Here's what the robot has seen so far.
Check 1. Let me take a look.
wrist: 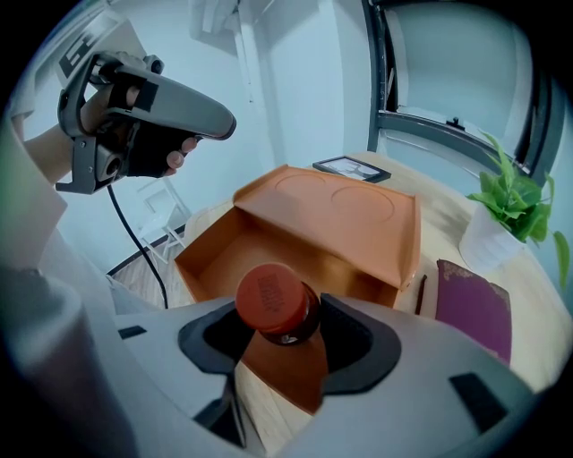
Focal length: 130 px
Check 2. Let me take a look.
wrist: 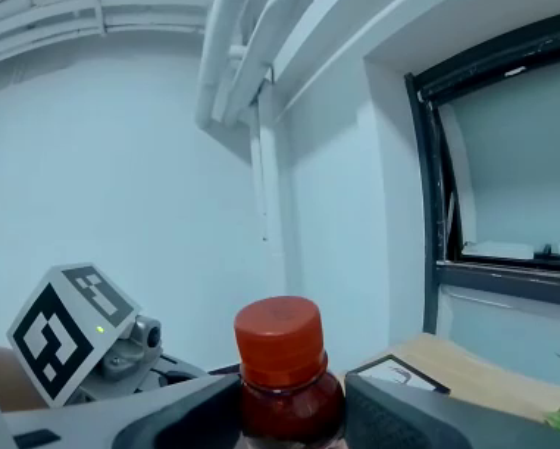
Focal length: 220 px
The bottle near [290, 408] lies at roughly 6.1 cm from the camera.
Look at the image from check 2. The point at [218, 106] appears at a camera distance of 154.6 cm.
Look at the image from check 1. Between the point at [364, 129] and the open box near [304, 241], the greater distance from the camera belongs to the point at [364, 129].
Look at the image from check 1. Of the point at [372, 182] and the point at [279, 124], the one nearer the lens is the point at [372, 182].
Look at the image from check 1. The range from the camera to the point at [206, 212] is 33.7 cm.
